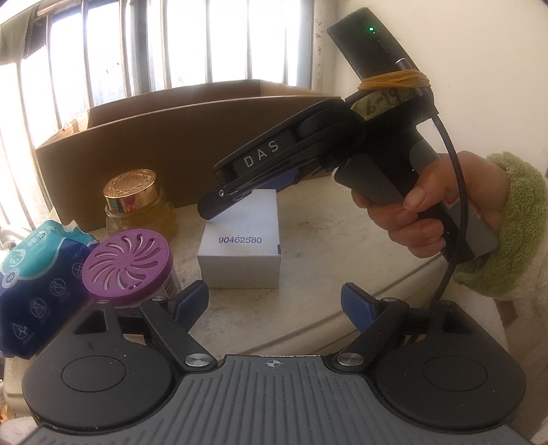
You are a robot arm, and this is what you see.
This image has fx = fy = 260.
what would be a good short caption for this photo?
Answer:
hand holding a black power tool over a table
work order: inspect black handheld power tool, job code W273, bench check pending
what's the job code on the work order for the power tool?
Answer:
the job code is W273.
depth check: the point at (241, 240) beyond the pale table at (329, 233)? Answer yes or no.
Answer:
No.
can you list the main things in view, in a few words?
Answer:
power tool, hand, brown box, jars, blue pack, black gripper
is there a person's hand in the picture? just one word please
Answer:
yes
